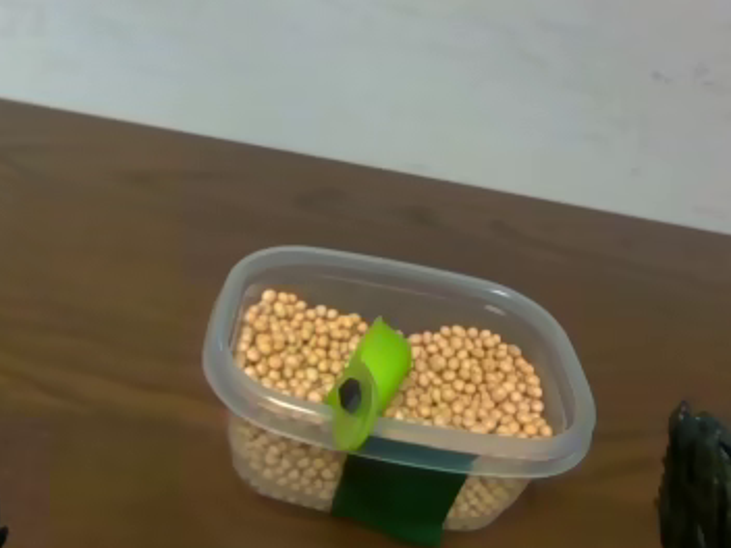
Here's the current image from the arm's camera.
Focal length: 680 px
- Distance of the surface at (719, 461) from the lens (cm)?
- About 8.3 centimeters from the camera.
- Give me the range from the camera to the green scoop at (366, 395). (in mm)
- I'd say 211 millimeters.
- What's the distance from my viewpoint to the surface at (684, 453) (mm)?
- 91 millimeters, roughly.
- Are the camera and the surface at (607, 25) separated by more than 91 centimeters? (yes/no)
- no
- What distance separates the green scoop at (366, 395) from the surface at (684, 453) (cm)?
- Looks like 12.8 centimeters.
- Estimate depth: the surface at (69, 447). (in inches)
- Looks like 11.4 inches.
